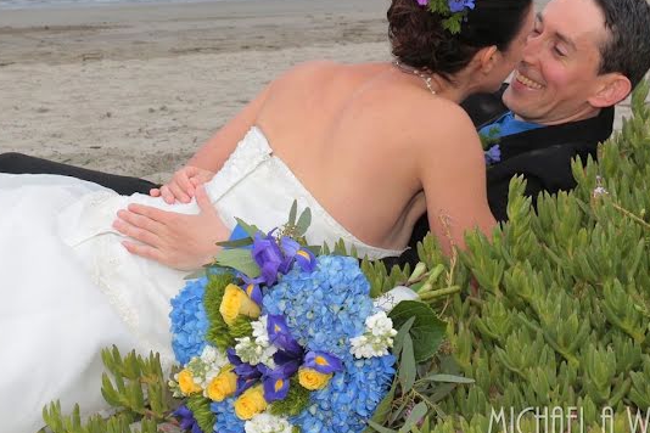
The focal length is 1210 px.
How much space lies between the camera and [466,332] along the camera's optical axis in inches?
144

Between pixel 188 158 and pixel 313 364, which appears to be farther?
pixel 188 158

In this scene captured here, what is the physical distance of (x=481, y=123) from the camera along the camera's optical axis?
5.58 m

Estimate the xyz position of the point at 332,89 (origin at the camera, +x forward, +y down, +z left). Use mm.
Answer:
(4356, -458, -28)

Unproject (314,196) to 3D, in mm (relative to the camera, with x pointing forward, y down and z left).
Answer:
(4212, -70, 36)

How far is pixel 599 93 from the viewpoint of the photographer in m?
4.82

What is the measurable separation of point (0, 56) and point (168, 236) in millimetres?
8963

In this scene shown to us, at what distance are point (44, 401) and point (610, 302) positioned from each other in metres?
1.70

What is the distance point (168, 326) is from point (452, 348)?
1002 millimetres

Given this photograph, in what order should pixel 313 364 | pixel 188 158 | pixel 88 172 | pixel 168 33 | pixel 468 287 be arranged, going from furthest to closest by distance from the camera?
pixel 168 33
pixel 188 158
pixel 88 172
pixel 468 287
pixel 313 364

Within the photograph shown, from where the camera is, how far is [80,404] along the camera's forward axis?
378 centimetres

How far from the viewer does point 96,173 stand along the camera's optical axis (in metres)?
5.67

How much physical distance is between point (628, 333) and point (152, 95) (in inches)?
301

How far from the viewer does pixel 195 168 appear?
4626mm

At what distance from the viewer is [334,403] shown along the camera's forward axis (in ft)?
10.9

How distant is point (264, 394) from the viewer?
3.39 metres

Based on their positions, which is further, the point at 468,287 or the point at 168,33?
the point at 168,33

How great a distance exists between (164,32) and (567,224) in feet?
35.7

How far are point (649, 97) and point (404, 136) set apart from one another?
6.26 metres

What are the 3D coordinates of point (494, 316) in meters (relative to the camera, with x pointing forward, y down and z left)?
(3.55, 0.29, -0.49)

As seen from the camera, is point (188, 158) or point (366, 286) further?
point (188, 158)

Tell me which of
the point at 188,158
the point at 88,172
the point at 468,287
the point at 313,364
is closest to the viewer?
the point at 313,364

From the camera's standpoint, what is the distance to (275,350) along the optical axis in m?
3.36
